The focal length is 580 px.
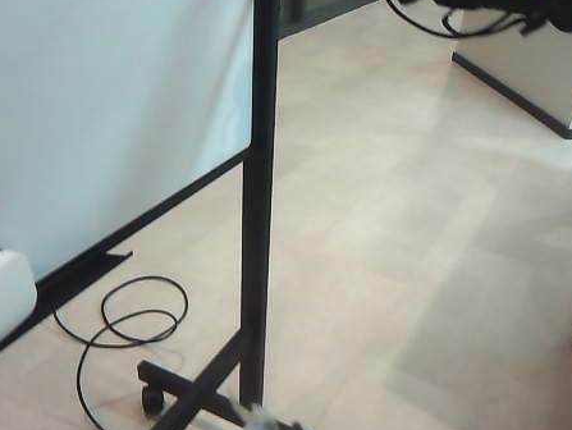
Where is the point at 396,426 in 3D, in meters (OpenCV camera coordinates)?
(0.232, 0.448, 1.217)

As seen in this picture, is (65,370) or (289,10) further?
(289,10)

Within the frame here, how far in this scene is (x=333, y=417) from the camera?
1233 mm

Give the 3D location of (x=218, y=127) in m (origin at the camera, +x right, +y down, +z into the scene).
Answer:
(-0.082, -0.107, 0.714)

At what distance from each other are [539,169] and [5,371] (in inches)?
76.24

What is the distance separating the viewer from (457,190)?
2098mm

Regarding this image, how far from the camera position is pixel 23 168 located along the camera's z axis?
1.577 ft

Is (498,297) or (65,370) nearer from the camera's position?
(65,370)

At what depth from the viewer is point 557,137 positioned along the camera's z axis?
8.341 feet

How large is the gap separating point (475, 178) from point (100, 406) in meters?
1.54

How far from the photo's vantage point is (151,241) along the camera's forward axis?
1769 mm

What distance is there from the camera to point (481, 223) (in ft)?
6.26

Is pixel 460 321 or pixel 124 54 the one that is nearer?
pixel 124 54

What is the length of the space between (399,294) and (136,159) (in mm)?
1117

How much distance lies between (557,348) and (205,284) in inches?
36.55

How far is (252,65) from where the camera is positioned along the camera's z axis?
0.74 m

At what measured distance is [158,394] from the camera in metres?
1.23

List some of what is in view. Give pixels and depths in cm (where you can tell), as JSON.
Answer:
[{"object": "board", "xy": [71, 71], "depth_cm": 49.3}, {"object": "cable", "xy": [127, 318]}]
